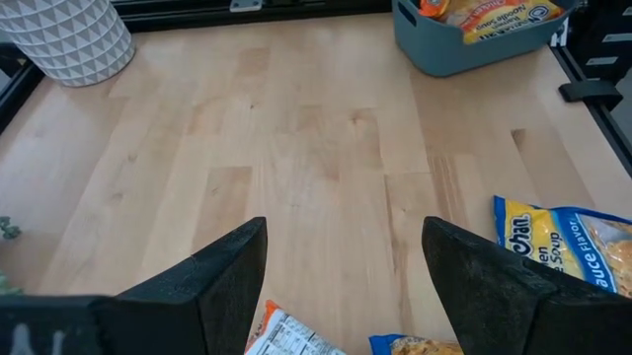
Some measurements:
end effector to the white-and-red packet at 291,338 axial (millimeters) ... 73
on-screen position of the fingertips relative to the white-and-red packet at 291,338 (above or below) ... above
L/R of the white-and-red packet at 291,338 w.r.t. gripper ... left
